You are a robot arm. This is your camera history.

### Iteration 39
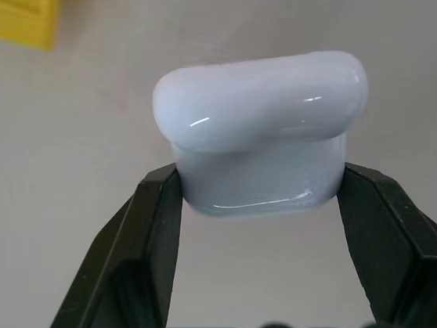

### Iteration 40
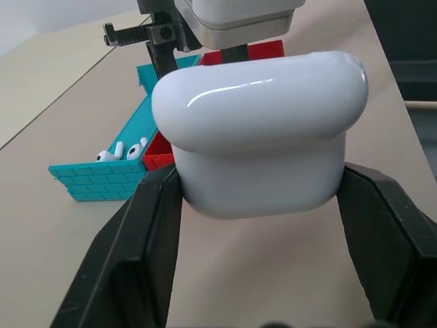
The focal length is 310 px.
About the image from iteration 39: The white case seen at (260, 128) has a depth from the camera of 0.07 m.
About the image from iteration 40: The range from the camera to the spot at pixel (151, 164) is 0.18 m.
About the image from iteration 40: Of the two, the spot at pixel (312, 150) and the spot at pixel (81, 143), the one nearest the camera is the spot at pixel (312, 150).
